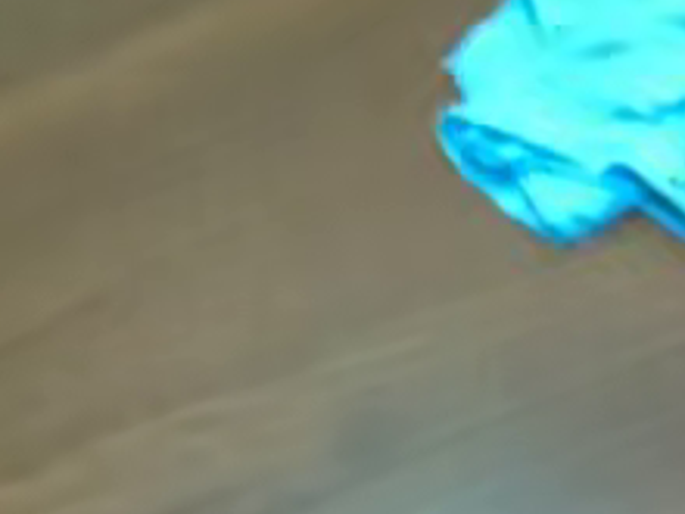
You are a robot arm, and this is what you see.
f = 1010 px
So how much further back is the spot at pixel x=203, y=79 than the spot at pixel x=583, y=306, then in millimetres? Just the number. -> 194
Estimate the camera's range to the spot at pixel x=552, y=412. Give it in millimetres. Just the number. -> 530
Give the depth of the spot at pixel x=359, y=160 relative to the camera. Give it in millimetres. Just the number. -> 666
